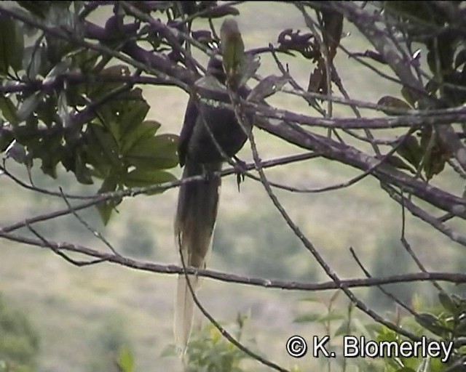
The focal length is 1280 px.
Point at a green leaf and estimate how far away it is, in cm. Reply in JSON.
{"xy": [231, 50], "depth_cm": 267.7}
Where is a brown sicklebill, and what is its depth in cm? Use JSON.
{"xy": [207, 187], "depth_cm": 402.0}
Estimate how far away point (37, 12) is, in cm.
275.6
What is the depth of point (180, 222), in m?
4.126
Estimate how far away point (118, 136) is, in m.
3.479
